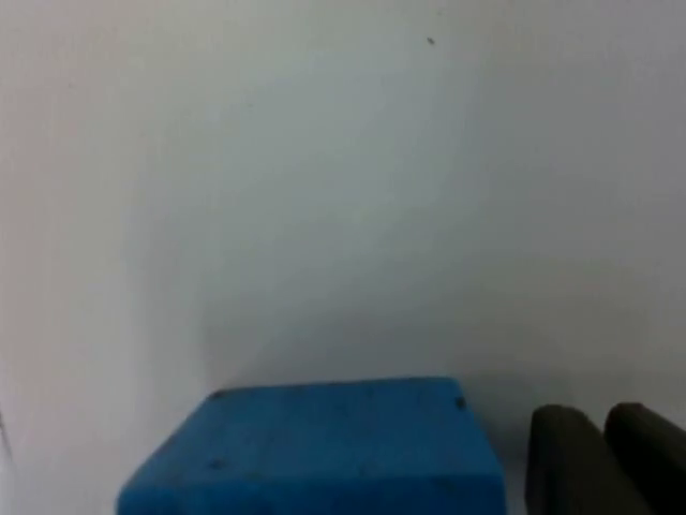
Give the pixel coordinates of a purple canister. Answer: Not in the image.
